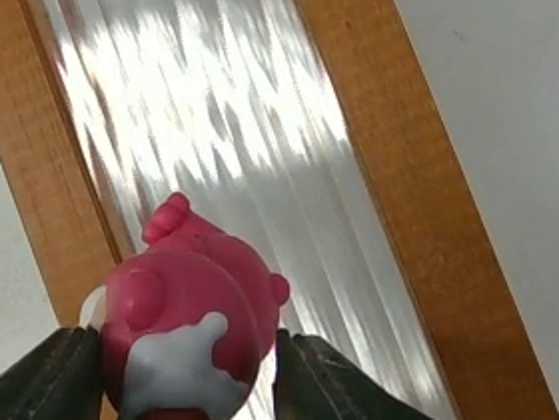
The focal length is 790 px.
For this photo, is the spot at pixel x=488, y=357 or the pink toy at x=190, y=311 closer to the camera? Use a full sentence.
=> Comparing the spot at pixel x=488, y=357 and the pink toy at x=190, y=311, the smaller distance from the camera belongs to the pink toy at x=190, y=311.
Need depth of the spot at pixel x=120, y=333 from the camera. A rough figure will do. Use a full sentence.
=> Along the camera's viewing axis, the spot at pixel x=120, y=333 is 13 cm out.
what depth is the spot at pixel x=48, y=49 at
A rough figure will do. Use a full sentence.
=> From where the picture was taken, the spot at pixel x=48, y=49 is about 20 cm away.
Guess how far the spot at pixel x=550, y=5 is from the lens. A rough figure will do. Use a full sentence.
=> From where the picture was taken, the spot at pixel x=550, y=5 is about 45 cm away.
the depth at the spot at pixel x=554, y=219? A rough figure will do. Use a full sentence.
=> Along the camera's viewing axis, the spot at pixel x=554, y=219 is 46 cm out.
Is the spot at pixel x=136, y=411 less than 20 cm away from where the picture was taken?
=> yes
What's the distance from my viewpoint to the spot at pixel x=408, y=181? A rough figure will do. Use a full sentence.
=> Measured from the camera, the spot at pixel x=408, y=181 is 18 cm away.
